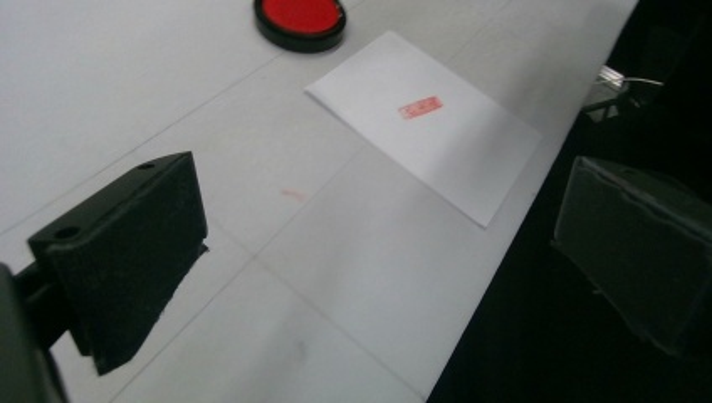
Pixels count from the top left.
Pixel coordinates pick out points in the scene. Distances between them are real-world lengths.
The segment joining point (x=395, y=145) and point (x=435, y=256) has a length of 3.1 in.
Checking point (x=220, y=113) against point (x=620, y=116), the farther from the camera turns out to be point (x=620, y=116).
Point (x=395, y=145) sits 9.5 in from the camera.
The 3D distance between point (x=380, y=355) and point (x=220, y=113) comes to 6.6 in.
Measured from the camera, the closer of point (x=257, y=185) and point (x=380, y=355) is point (x=380, y=355).
